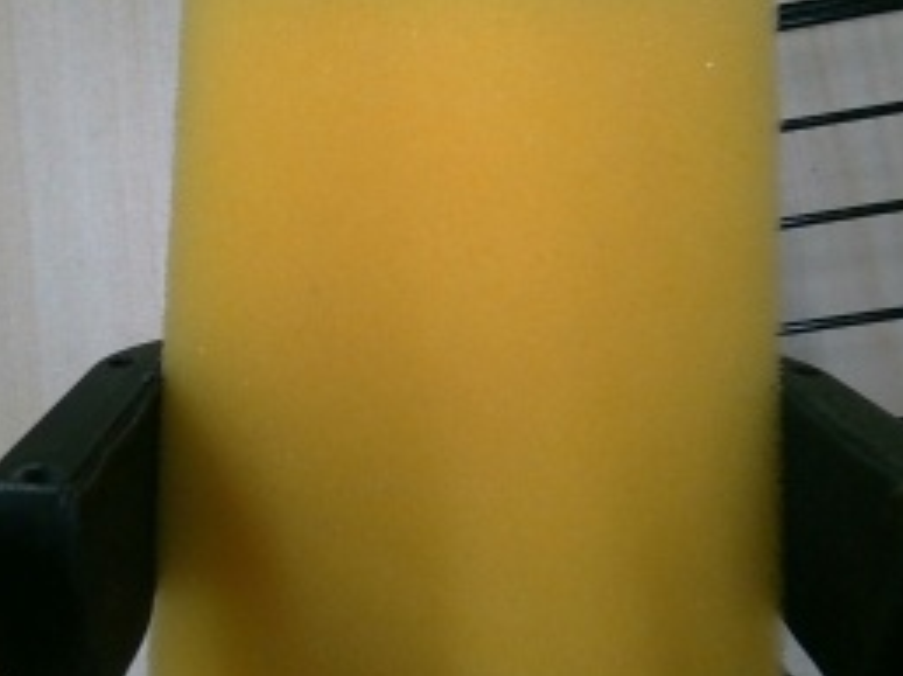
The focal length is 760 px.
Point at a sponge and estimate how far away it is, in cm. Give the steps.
Location: (470, 345)
Edge pixels: (166, 350), (775, 350)
Apparent span = 775 - 166 = 609 px
Actual span: about 6.0 cm
Distance = focal length * actual span / apparent span = 760 * 6.0 / 609 = 7.5 cm
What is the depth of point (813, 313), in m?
0.161
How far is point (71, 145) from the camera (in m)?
0.185
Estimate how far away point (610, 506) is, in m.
0.070
